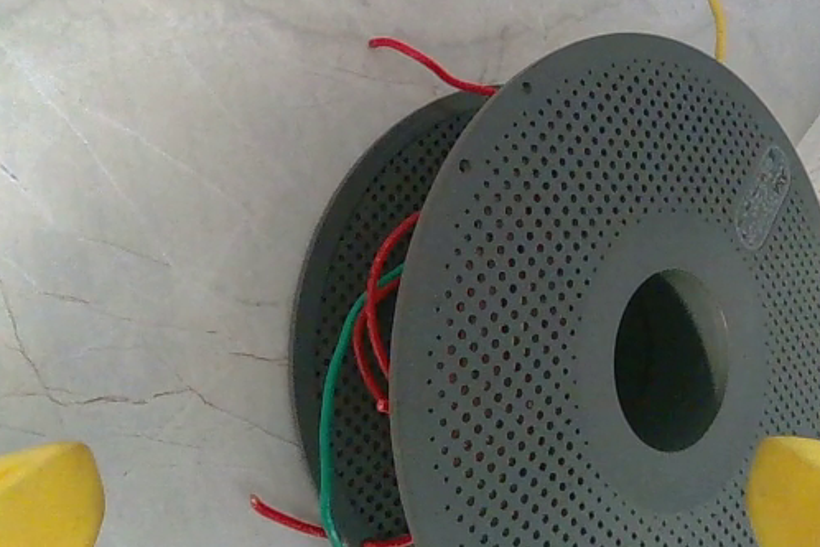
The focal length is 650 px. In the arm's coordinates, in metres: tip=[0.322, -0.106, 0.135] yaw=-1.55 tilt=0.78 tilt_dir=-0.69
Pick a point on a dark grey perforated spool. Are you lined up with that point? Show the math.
Dark grey perforated spool: at (626, 193)
Spot straight below the gripper: (207, 387)
Gap right in the picture ≈ 0.098 m
Gap up in the picture ≈ 0.054 m
Picture right, in the arm's axes = (cos(yaw), sin(yaw)) = (cos(-1.55), sin(-1.55)) = (0.021, -1.000)
Picture up, in the arm's axes = (-sin(yaw), cos(yaw)) = (1.000, 0.021)
Move = gap right × picture right + gap up × picture up = 0.098 × (0.021, -1.000) + 0.054 × (1.000, 0.021) = (0.056, -0.097) m
New position = tip + move = (0.322, -0.106) + (0.056, -0.097) = (0.378, -0.203) m
Length of the move = √(0.056² + (-0.097)²) = 0.112 m
Lined up (within 0.02 m)? 0.112 ≥ 0.02, so no
